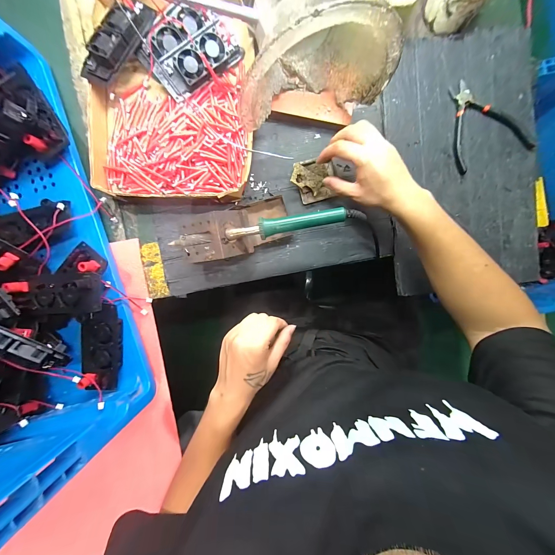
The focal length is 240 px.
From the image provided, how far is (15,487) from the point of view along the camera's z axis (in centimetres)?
21.4

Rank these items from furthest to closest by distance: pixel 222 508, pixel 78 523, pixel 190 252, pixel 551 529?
pixel 78 523
pixel 190 252
pixel 222 508
pixel 551 529

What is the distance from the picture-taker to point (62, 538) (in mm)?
496

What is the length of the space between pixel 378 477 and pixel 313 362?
220mm

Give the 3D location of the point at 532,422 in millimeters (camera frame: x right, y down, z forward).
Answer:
(233, 133, 223)

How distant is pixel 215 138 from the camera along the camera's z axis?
39.4 centimetres

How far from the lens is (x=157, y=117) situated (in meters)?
0.390

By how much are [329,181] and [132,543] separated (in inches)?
19.85

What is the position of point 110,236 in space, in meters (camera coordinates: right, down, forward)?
(-0.285, -0.069, 0.417)

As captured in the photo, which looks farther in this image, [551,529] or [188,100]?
[188,100]

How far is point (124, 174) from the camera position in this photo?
15.27 inches

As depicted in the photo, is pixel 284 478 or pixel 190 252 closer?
pixel 284 478

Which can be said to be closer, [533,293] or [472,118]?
[472,118]

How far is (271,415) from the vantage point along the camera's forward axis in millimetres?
320

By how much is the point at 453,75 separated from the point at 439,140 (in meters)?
0.112

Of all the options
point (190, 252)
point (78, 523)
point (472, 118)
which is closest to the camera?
point (190, 252)

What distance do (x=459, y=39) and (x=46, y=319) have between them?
0.818 meters

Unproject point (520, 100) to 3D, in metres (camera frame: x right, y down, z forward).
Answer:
(0.422, -0.307, 0.424)

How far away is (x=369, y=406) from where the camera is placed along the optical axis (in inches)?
11.89

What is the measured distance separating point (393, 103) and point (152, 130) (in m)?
0.406

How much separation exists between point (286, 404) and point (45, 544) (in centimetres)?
60.5

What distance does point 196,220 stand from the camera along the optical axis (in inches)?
14.04

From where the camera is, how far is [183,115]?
0.392 metres
